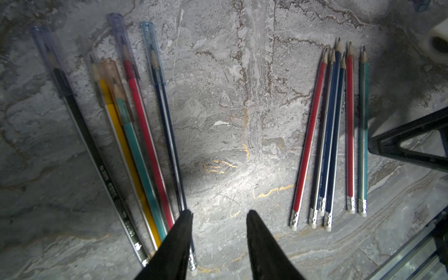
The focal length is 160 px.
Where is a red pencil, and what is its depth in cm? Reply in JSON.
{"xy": [321, 76], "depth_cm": 16.7}
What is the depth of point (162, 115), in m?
0.134
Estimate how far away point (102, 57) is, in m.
0.126
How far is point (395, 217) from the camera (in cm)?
20.5
